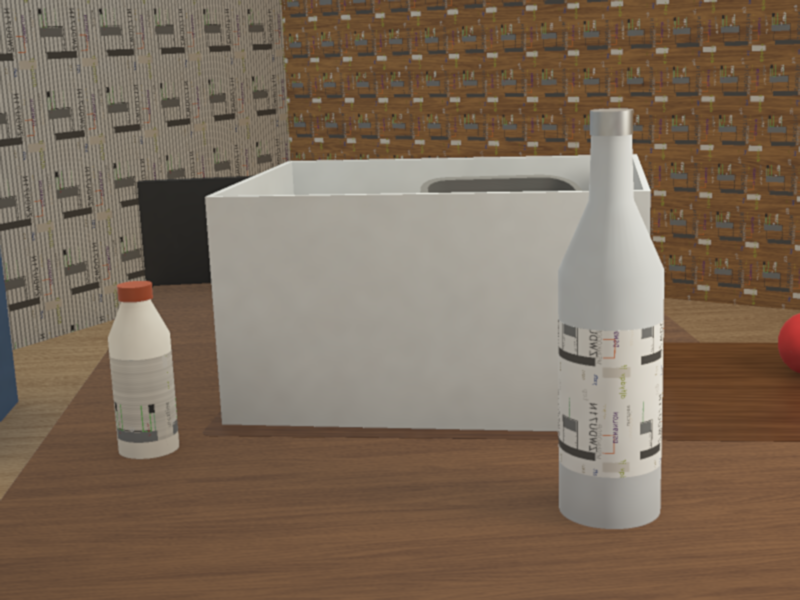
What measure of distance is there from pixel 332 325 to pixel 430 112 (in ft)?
12.720

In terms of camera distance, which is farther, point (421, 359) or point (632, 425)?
point (421, 359)

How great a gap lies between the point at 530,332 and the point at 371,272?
154mm

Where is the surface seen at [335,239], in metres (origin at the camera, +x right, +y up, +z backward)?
(-0.059, 0.055, -1.031)

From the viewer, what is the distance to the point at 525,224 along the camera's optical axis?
3.280 feet

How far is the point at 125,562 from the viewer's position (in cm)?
80.6

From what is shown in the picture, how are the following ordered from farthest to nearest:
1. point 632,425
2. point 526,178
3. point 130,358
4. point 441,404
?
point 526,178 > point 441,404 > point 130,358 > point 632,425

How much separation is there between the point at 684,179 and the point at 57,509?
146.32 inches

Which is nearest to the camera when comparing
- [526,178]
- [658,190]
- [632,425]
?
[632,425]

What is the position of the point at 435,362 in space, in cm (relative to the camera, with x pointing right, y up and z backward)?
(3.3, -5.7, -104.2)

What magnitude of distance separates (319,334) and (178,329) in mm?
462

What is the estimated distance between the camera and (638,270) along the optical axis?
0.792 metres

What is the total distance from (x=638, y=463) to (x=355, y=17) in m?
4.343

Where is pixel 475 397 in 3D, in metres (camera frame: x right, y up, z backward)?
(0.069, -0.090, -1.044)

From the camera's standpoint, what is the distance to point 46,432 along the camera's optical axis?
3.143 m

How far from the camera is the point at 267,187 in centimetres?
122.4

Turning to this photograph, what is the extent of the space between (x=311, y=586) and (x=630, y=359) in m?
0.271

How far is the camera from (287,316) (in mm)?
1055

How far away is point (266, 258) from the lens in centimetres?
104.6

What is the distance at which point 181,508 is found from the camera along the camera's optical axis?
896mm

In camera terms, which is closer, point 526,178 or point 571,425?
point 571,425

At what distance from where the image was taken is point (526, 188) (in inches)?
46.98

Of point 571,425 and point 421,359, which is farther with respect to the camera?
point 421,359
